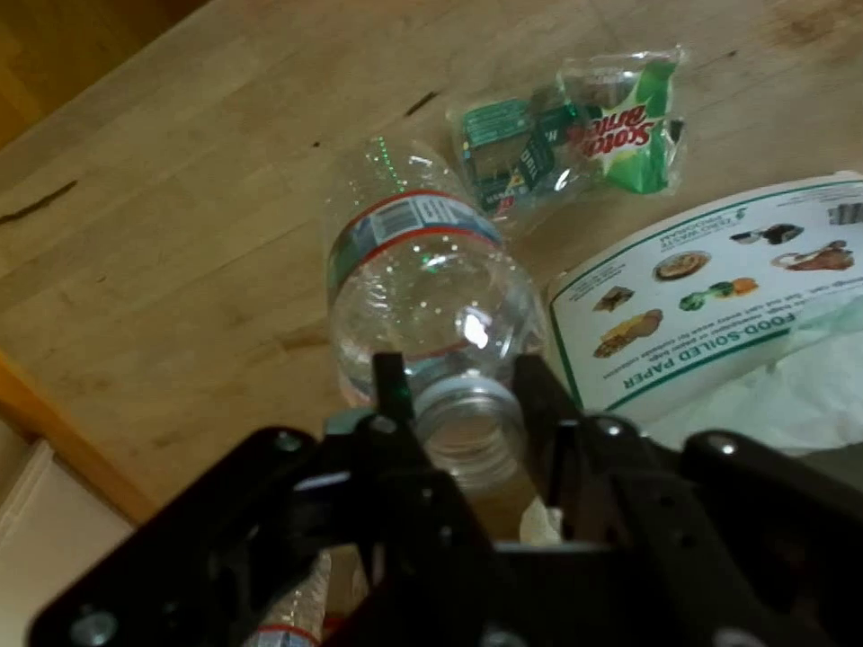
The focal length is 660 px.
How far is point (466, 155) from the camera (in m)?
0.38
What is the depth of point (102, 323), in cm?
49.5
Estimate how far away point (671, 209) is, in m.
0.40
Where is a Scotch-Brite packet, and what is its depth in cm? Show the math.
Pixel: (619, 84)
Edges: (619, 55), (635, 192)
Size in pixels = √((635 - 619)² + (192 - 55)²) = 138 px
True size ≈ 7.3 cm
Depth = focal length · true size / size in pixels = 660 · 7.3 / 138 = 34.9 cm
